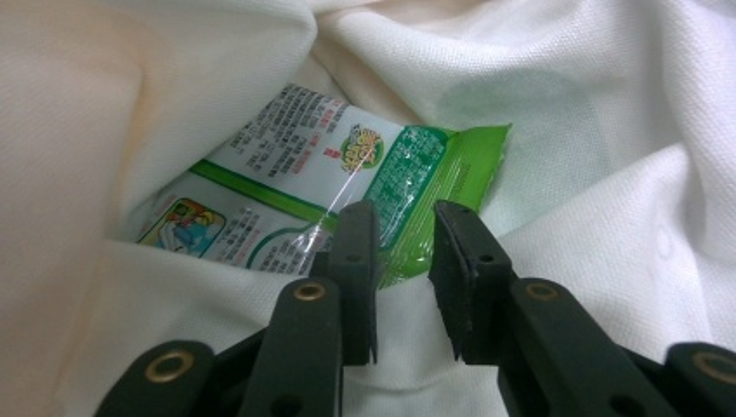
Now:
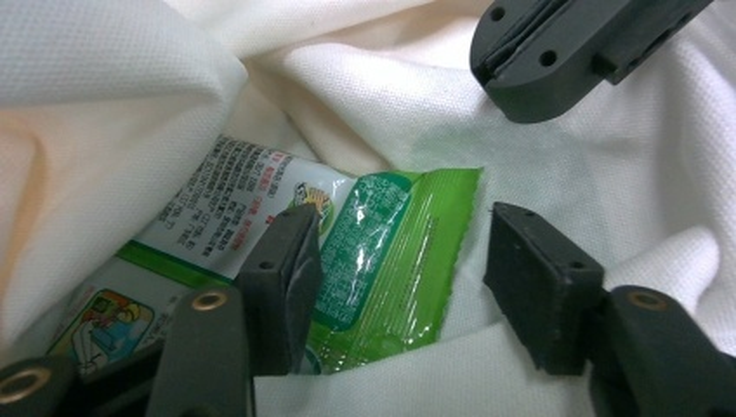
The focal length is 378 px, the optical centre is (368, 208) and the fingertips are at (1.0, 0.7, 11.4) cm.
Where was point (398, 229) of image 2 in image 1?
[434, 174]
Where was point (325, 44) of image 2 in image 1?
[368, 14]
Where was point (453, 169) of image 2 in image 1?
[485, 127]
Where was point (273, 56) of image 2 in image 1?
[328, 18]
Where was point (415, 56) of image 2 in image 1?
[440, 30]
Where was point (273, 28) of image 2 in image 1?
out of view
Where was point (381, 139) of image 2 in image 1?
[410, 97]
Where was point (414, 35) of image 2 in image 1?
[440, 16]
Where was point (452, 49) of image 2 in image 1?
[471, 25]
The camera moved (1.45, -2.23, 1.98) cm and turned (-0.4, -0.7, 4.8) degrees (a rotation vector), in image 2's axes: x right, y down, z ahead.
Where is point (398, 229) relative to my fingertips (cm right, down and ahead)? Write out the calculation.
Same point in image 1: (434, 174)
Lens distortion: small
Corrected for the turn = (434, 174) rotated by (0.4, 0.7, -4.8) degrees = (436, 166)
Parallax in y = 166 − 229 = -63 px
Pixels from centre = 166 − 208 = -42 px
Depth = (focal length × move down − pixels from centre × move ahead) ÷ parallax = (378 × (-2.23) − (-42) × 1.98) ÷ (-63) = (-842.94 − (-83.16)) ÷ (-63) = -759.78 ÷ (-63) = 12.1 cm
Right of the camera = (x − centre x) × depth ÷ focal length = (398 − 368) × 12.1 ÷ 378 = 1.0 cm
Down from the camera = (y − centre y) × depth ÷ focal length = (229 − 208) × 12.1 ÷ 378 = 0.7 cm
Offset = (right, down, depth) − fingertips = (1.0, 0.7, 12.1) − (1.0, 0.7, 11.4) = (0.0, 0.0, 0.7) cm
Would closing now pinch that exact spot? maybe
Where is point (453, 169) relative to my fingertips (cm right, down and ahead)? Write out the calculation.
Same point in image 1: (485, 127)
Lens distortion: small
Corrected for the turn = (485, 127) rotated by (0.4, 0.7, -4.8) degrees = (483, 114)
Parallax in y = 114 − 169 = -55 px
Pixels from centre = 114 − 208 = -94 px
Depth = (focal length × move down − pixels from centre × move ahead) ÷ parallax = (378 × (-2.23) − (-94) × 1.98) ÷ (-55) = (-842.94 − (-186.12)) ÷ (-55) = -656.82 ÷ (-55) = 11.9 cm
Right of the camera = (x − centre x) × depth ÷ focal length = (453 − 368) × 11.9 ÷ 378 = 2.7 cm
Down from the camera = (y − centre y) × depth ÷ focal length = (169 − 208) × 11.9 ÷ 378 = -1.2 cm
Offset = (right, down, depth) − fingertips = (2.7, -1.2, 11.9) − (1.0, 0.7, 11.4) = (1.7, -1.9, 0.5) cm
Would closing now pinch that exact spot? maybe
